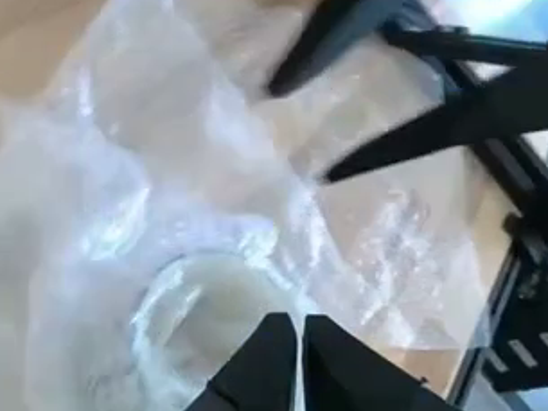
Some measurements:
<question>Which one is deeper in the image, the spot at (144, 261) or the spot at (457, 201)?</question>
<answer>the spot at (457, 201)</answer>
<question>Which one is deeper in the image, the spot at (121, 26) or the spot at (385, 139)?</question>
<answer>the spot at (121, 26)</answer>
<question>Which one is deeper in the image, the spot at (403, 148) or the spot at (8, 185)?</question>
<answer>the spot at (8, 185)</answer>
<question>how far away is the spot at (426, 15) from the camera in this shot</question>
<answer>63.4 cm</answer>
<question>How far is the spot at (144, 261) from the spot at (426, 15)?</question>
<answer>43.9 cm</answer>
